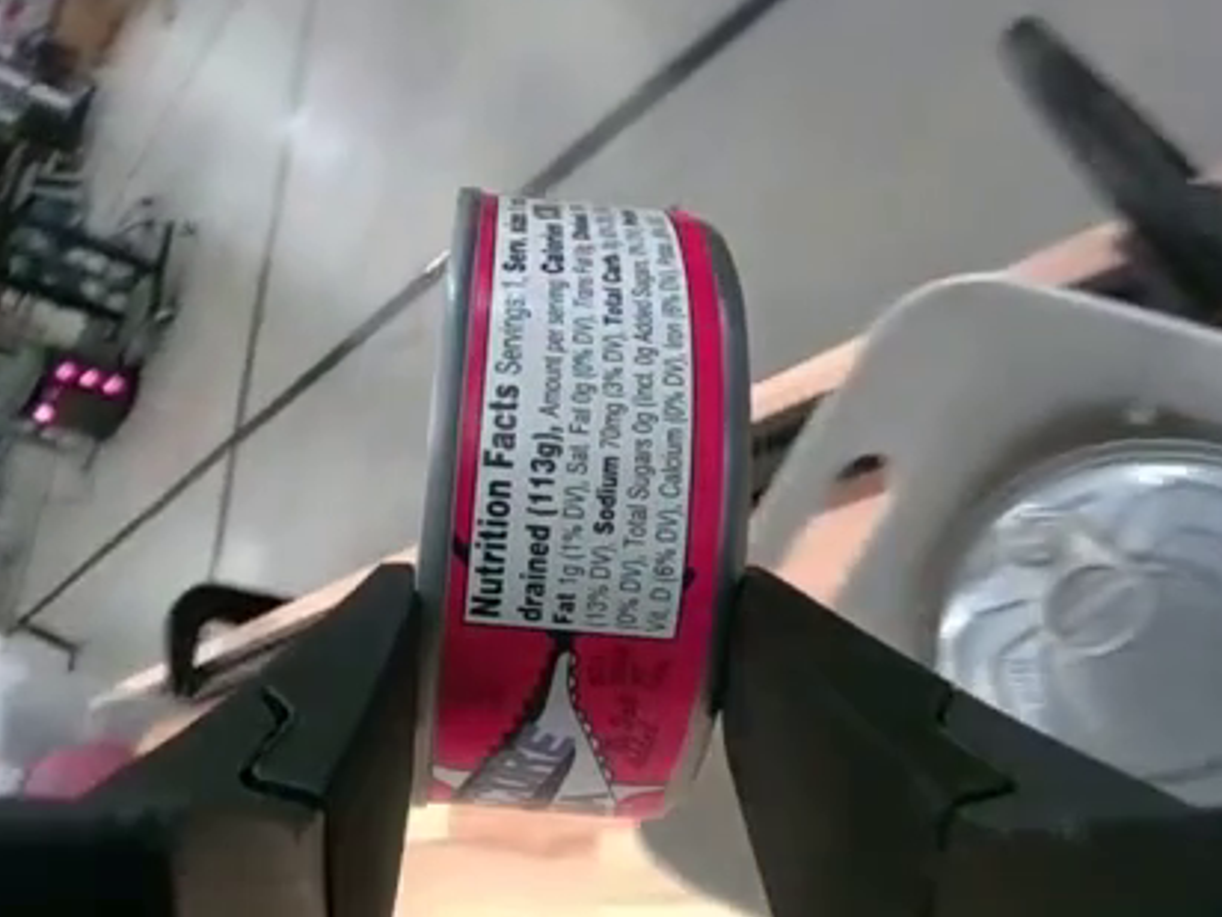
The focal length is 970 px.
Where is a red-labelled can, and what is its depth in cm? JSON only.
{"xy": [582, 491], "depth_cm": 9.8}
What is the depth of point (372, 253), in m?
2.983
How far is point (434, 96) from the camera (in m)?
2.946
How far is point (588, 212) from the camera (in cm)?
11.4
